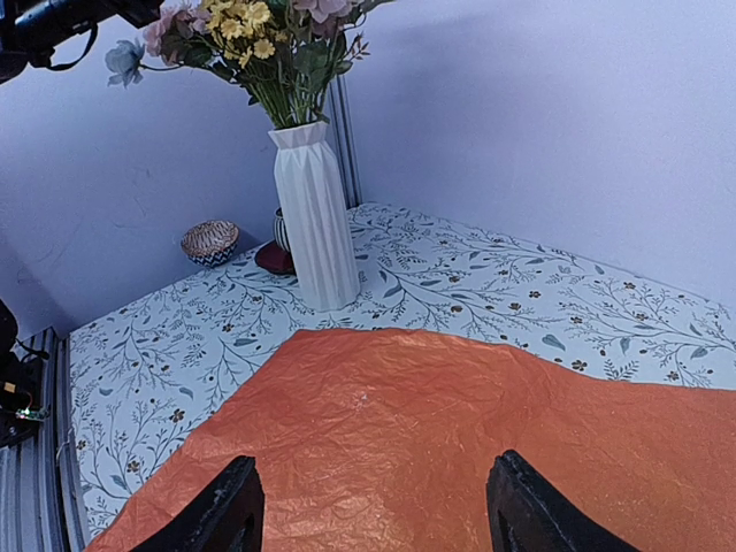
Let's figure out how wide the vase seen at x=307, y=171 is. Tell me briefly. Probably around 7.8 centimeters.
